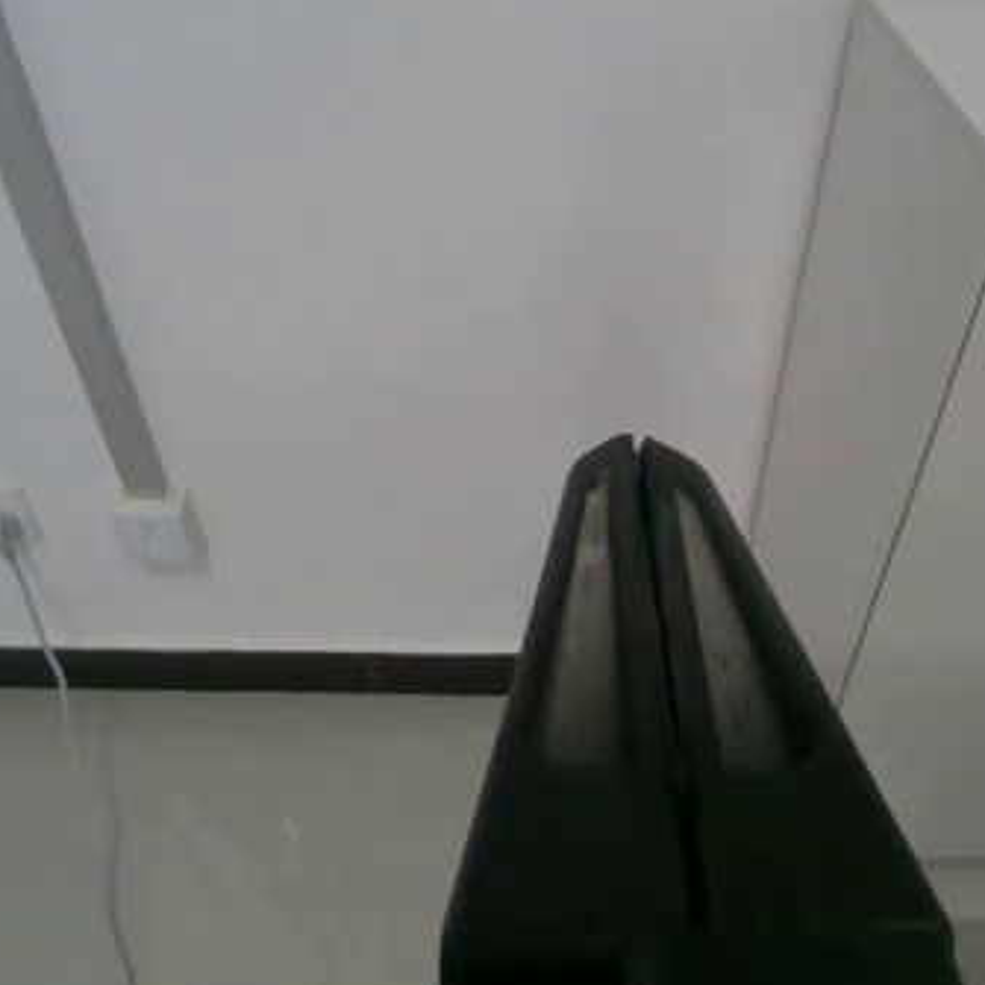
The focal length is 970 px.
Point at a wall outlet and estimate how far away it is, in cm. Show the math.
Position in the image: (160, 530)
Endpoints: (118, 543), (199, 528)
Apparent size = √((199 − 118)² + (543 − 528)²) = 82 px
Physical size ≈ 7.2 cm
Depth = focal length × physical size / apparent size = 970 × 7.2 / 82 = 85.2 cm
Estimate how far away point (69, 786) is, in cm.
96.2
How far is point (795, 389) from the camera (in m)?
0.719
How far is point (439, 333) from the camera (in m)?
0.736
